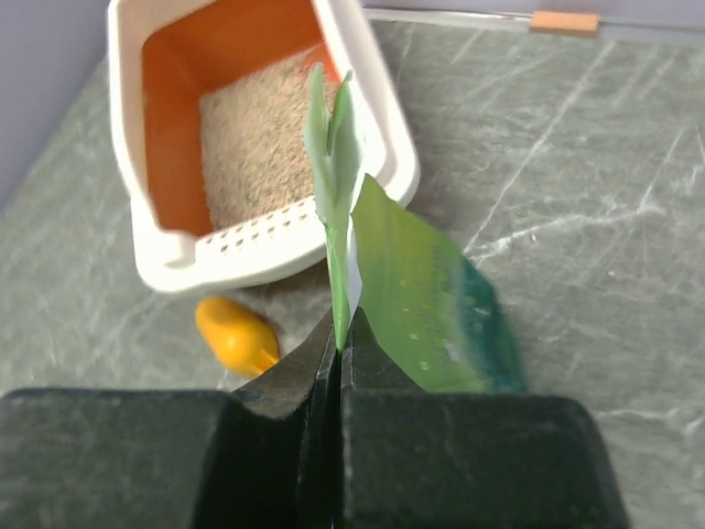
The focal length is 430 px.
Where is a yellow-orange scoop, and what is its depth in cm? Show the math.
Location: (240, 341)
Edges: (214, 355), (255, 315)
Span in pixels = √((255 - 214)² + (355 - 315)²) = 57 px
Actual span ≈ 5.8 cm
Depth = focal length × actual span / span in pixels = 430 × 5.8 / 57 = 43.8 cm
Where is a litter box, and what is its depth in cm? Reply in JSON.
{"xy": [177, 52], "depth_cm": 56.4}
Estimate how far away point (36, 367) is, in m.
0.56
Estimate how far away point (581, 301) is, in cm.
40.0
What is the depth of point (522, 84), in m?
0.49
